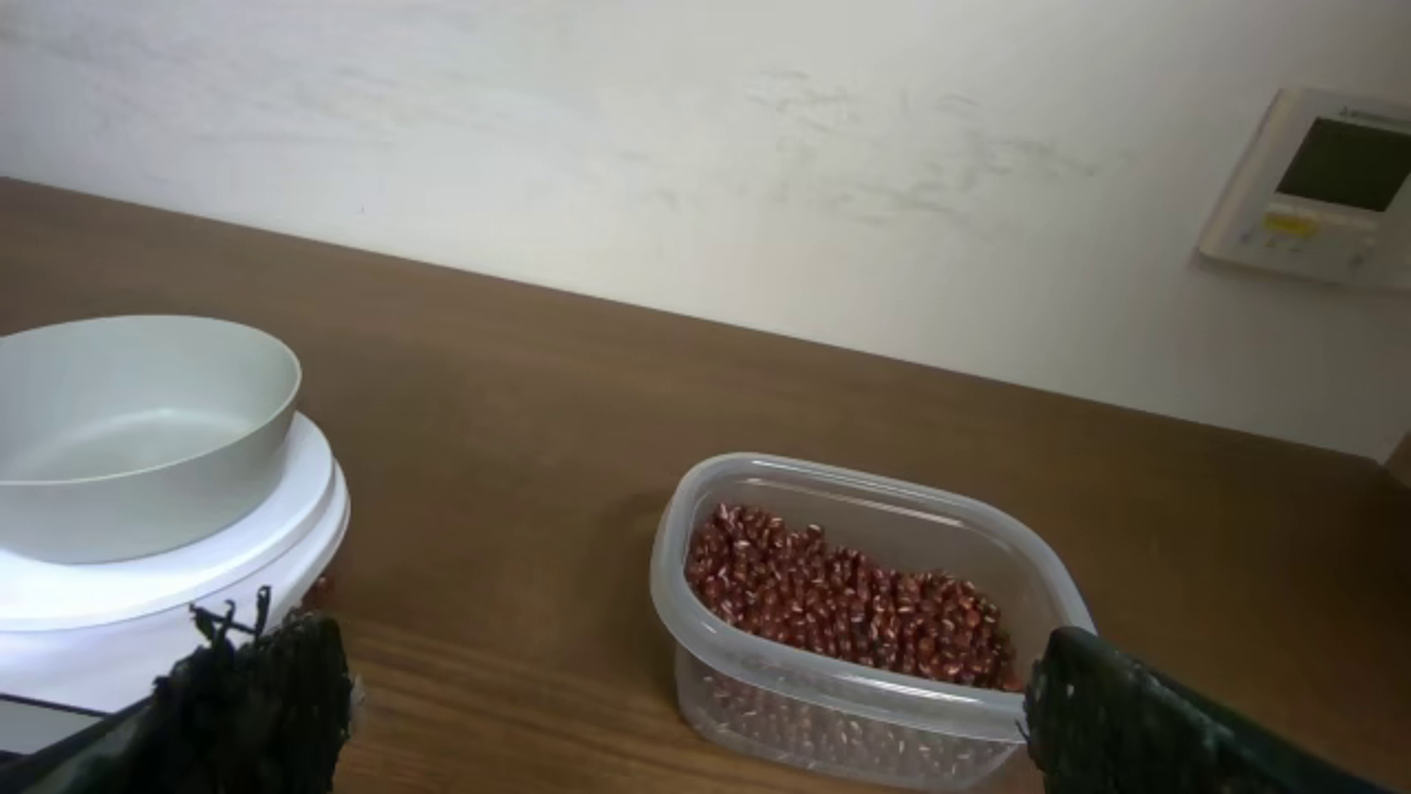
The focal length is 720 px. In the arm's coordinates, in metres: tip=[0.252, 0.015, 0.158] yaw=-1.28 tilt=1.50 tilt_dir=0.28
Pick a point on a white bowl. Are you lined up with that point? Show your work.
White bowl: pixel (144, 398)
Spot straight below the gripper: below the image
Gap right in the image ≈ -0.233 m
Gap up in the image ≈ 0.205 m
Image right, in the arm's axes = (cos(yaw), sin(yaw)) = (cos(-1.28), sin(-1.28)) = (0.287, -0.958)
Image up, in the arm's axes = (-sin(yaw), cos(yaw)) = (0.958, 0.287)
Move = gap right × image right + gap up × image up = -0.233 × (0.287, -0.958) + 0.205 × (0.958, 0.287) = (0.130, 0.282) m
Target = tip + move = (0.252, 0.015) + (0.130, 0.282) = (0.382, 0.297) m
Distance to move = √(0.130² + 0.282²) = 0.311 m
Lined up (within 0.02 m)? 0.311 ≥ 0.02, so no
